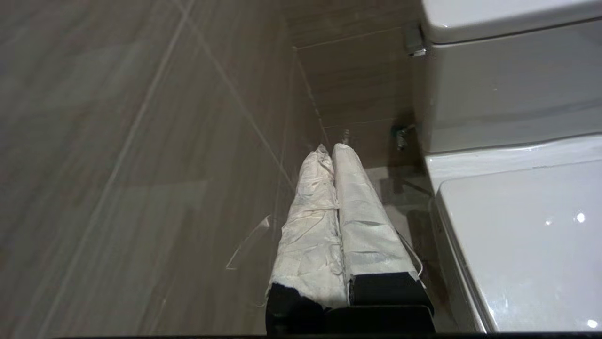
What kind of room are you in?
A bathroom with tiled walls
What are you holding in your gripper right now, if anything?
I don't appear to be holding anything.
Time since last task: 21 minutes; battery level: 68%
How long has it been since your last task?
21 minutes
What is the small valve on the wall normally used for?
It is used to turn a water supply on or off.
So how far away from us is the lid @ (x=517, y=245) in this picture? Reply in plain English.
Estimated at 51.1 cm.
